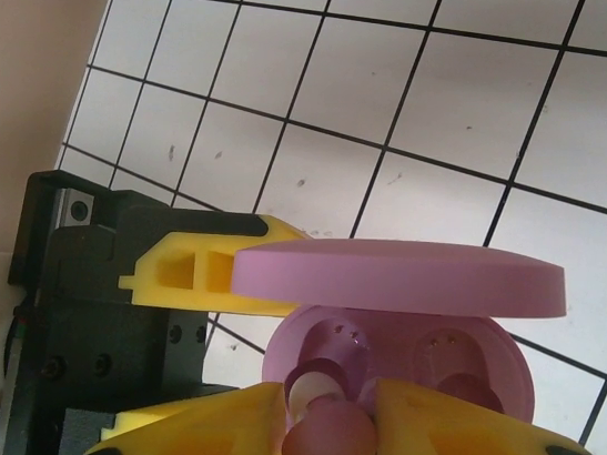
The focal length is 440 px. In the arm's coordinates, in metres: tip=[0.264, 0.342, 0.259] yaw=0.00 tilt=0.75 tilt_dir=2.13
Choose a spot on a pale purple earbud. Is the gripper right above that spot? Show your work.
Pale purple earbud: at (327, 452)
Spot straight below the gripper: (330, 402)
Gap right in the image ~ 0.003 m
Gap up in the image ~ -0.008 m
Image right, in the arm's axes = (cos(yaw), sin(yaw)) = (cos(0.00), sin(0.00)) = (1.000, 0.000)
Image up, in the arm's axes = (-sin(yaw), cos(yaw)) = (0.000, 1.000)
Move = gap right * image right + gap up * image up = 0.003 * (1.000, 0.000) + (-0.008) * (0.000, 1.000) = (0.003, -0.008) m
Target = tip + move = (0.264, 0.342) + (0.003, -0.008) = (0.267, 0.334) m
Length of the move = sqrt(0.003**2 + (-0.008)**2) = 0.009 m
Lined up (within 0.02 m)? 0.009 < 0.02, so yes
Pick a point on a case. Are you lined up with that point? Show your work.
Case: at (408, 352)
Spot straight below the gripper: (330, 402)
Gap right in the image ~ 0.014 m
Gap up in the image ~ 0.009 m
Image right, in the arm's axes = (cos(yaw), sin(yaw)) = (cos(0.00), sin(0.00)) = (1.000, 0.000)
Image up, in the arm's axes = (-sin(yaw), cos(yaw)) = (0.000, 1.000)
Move = gap right * image right + gap up * image up = 0.014 * (1.000, 0.000) + 0.009 * (0.000, 1.000) = (0.014, 0.009) m
Target = tip + move = (0.264, 0.342) + (0.014, 0.009) = (0.278, 0.351) m
Length of the move = sqrt(0.014**2 + 0.009**2) = 0.017 m
Lined up (within 0.02 m)? 0.017 < 0.02, so yes
